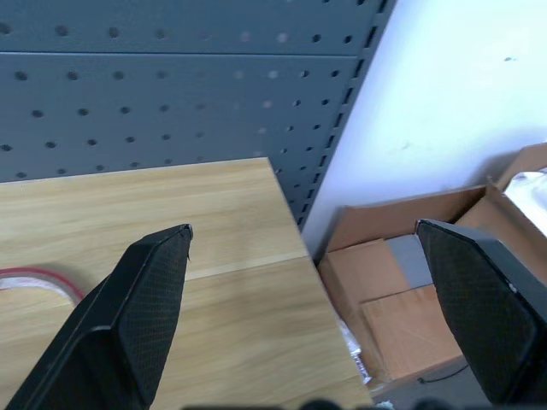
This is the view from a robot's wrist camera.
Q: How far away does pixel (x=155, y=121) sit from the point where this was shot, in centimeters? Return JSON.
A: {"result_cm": 23.8}
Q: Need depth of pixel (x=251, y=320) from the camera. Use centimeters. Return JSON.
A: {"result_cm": 20.3}
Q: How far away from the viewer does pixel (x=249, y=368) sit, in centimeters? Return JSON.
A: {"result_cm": 18.3}
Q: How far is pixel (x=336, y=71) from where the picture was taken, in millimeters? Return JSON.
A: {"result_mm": 255}
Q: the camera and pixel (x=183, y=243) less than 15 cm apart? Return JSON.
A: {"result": true}
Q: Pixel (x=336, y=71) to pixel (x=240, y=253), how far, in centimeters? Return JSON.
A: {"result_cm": 15.4}
